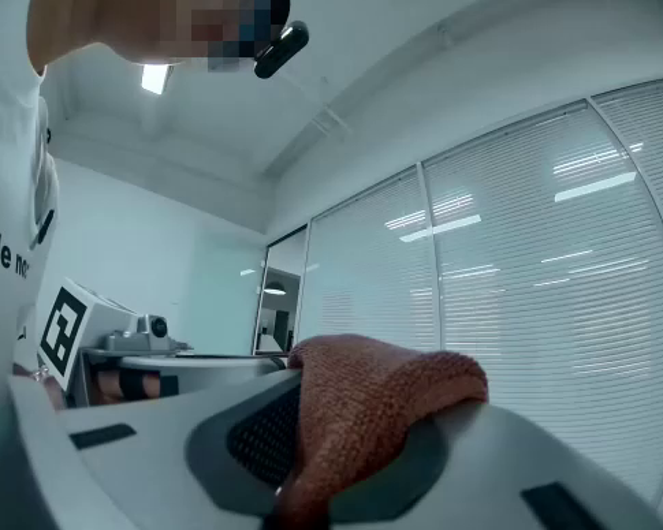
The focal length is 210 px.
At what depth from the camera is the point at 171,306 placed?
1614 millimetres

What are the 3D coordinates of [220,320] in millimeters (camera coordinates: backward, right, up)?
(-1903, -1127, -564)

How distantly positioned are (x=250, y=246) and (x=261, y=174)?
1.036 m

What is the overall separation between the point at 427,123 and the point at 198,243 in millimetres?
2252

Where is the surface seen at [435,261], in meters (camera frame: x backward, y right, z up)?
(-0.954, 0.508, 0.018)

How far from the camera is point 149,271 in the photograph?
5.017 feet

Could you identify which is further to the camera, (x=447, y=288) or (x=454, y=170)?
(x=454, y=170)

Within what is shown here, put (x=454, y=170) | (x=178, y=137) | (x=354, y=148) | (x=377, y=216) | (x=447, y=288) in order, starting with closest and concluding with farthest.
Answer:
(x=447, y=288) → (x=454, y=170) → (x=377, y=216) → (x=354, y=148) → (x=178, y=137)

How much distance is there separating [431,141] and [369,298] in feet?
3.428

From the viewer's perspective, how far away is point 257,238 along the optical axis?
7.748ft

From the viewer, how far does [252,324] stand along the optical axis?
6.954 ft

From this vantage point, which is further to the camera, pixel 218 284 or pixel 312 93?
pixel 218 284

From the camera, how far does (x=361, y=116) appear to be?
5.595ft

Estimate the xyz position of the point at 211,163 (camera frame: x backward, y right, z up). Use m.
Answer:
(-2.101, -1.421, 1.224)

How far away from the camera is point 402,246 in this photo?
1.134 metres

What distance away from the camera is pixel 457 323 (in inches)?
32.02

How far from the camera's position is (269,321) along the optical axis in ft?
7.386

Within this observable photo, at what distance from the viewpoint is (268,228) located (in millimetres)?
2454

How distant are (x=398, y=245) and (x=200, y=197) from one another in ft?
6.841

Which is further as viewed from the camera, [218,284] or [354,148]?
[218,284]

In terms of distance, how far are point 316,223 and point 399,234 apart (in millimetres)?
828

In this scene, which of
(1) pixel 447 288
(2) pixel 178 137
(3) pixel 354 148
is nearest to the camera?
(1) pixel 447 288

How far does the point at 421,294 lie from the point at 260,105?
7.269 feet
